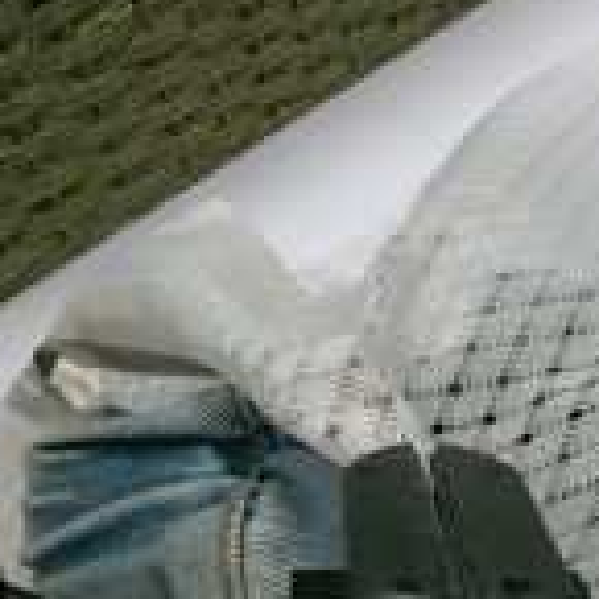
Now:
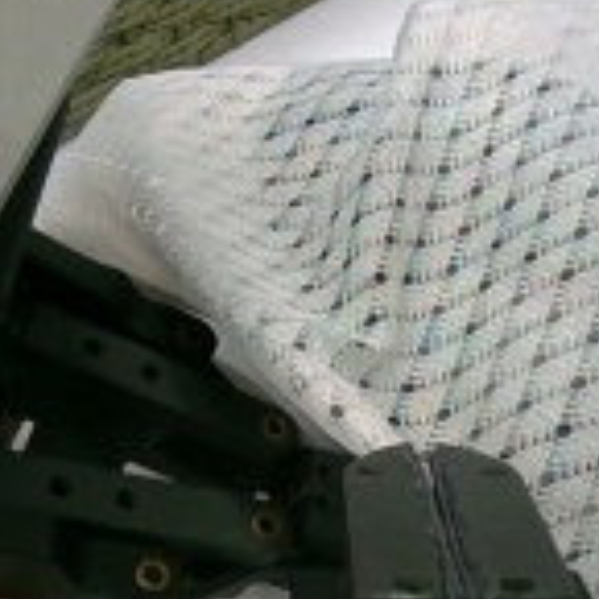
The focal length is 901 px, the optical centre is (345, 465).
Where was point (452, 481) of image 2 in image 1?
on the gripper
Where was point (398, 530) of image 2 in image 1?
on the gripper
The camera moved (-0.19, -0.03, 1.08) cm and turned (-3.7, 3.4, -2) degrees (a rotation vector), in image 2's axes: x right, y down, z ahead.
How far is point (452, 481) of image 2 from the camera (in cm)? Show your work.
Same point in image 1: it moves with the camera, so can't triangulate
Depth: about 12.7 cm
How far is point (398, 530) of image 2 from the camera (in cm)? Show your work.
Same point in image 1: it moves with the camera, so can't triangulate
Depth: about 11.3 cm
